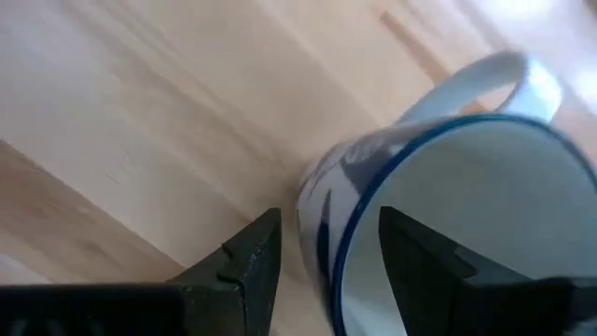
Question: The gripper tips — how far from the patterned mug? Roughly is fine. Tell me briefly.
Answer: I'd put it at 6 centimeters.

